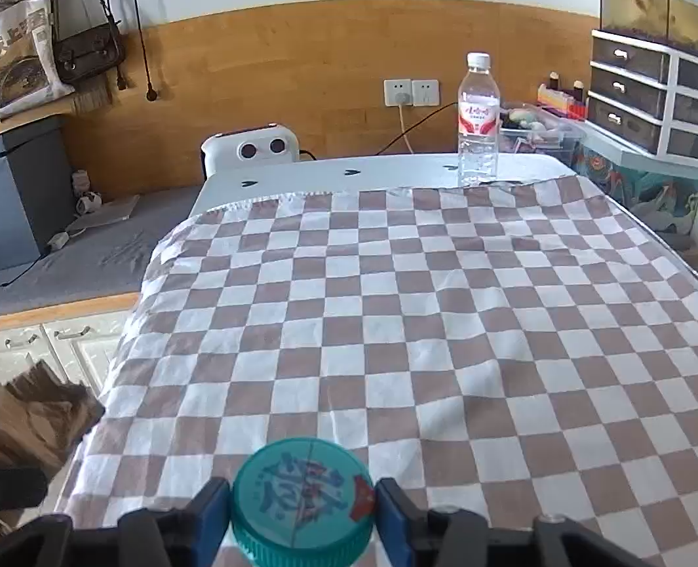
Of the teal plastic lid @ [303, 520] and the spot at pixel [323, 32], the camera is farther from the spot at pixel [323, 32].
Between the spot at pixel [24, 303] and the spot at pixel [440, 254], the one more in the foreground is the spot at pixel [440, 254].
The distance between the camera and the spot at pixel [331, 548] comes out to 11.1 centimeters.
From the lens, the spot at pixel [185, 282] is about 54.0 centimeters away.
The camera is separated from the spot at pixel [267, 347] by 43.1 centimeters.
